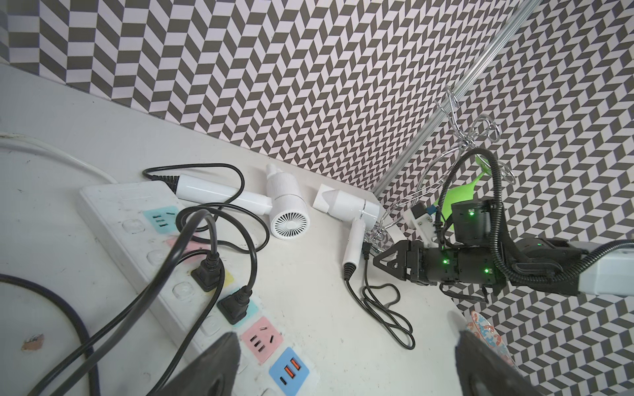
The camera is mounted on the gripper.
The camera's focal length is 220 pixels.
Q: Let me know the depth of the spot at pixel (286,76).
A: The spot at pixel (286,76) sits about 0.510 m away.
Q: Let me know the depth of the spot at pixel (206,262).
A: The spot at pixel (206,262) sits about 0.225 m away.
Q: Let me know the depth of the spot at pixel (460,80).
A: The spot at pixel (460,80) sits about 0.820 m away.
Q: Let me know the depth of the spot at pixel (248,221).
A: The spot at pixel (248,221) sits about 0.383 m away.
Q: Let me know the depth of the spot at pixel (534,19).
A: The spot at pixel (534,19) sits about 0.692 m away.
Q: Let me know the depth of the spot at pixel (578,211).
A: The spot at pixel (578,211) sits about 0.583 m away.
